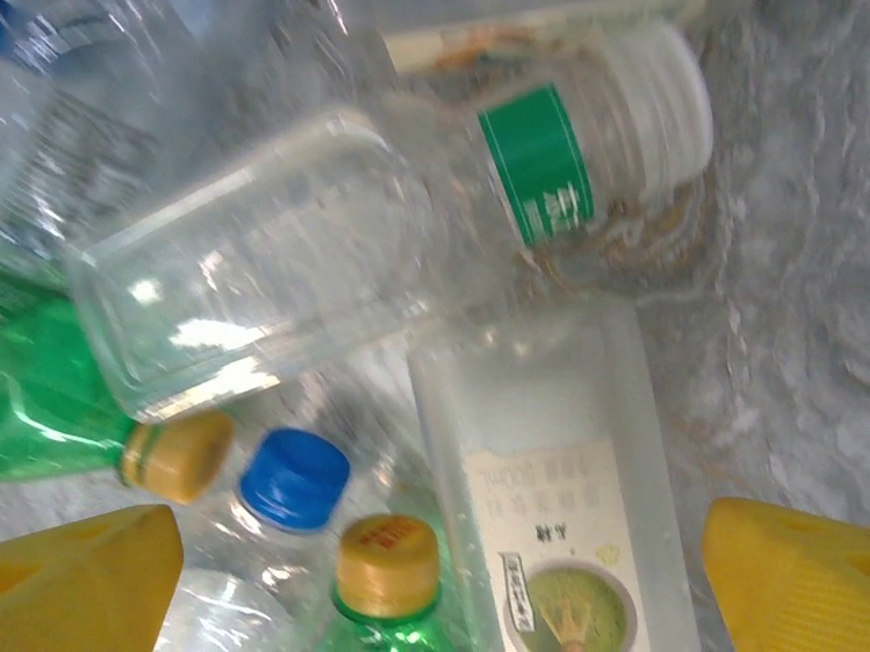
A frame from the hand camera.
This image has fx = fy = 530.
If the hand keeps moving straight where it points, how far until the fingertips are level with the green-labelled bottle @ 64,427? Looks like 6.1 centimeters.
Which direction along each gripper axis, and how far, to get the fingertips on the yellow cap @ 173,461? Using the gripper's own axes, the move from the fingertips to the yellow cap @ 173,461 is 7.9 centimeters to the left, 3.1 centimeters down and 5.5 centimeters forward.
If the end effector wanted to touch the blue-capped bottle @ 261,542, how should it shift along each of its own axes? In gripper coordinates, the offset from the fingertips to the blue-capped bottle @ 261,542 is 6.6 centimeters to the left, 8.5 centimeters down and 7.5 centimeters forward.
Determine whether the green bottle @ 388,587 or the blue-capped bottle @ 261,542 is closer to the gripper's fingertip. That would be the green bottle.
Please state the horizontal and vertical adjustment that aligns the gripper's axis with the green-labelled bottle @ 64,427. Move 11.2 centimeters to the left and 2.3 centimeters down.
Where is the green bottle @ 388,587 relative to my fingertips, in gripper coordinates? Measured from the fingertips in the gripper's own frame, the green bottle @ 388,587 lies 1.4 centimeters to the left, 5.3 centimeters down and 3.0 centimeters forward.
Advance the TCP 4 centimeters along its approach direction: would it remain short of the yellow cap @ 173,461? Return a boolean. true
